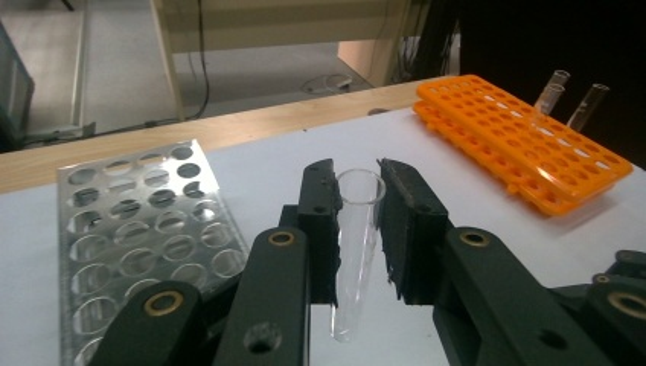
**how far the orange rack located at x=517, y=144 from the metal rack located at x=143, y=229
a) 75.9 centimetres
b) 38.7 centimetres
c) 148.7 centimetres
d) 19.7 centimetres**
b

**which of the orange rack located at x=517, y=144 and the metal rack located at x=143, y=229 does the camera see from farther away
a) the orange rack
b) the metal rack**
a

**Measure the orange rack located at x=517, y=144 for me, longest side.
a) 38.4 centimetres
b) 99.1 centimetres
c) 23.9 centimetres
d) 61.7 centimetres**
c

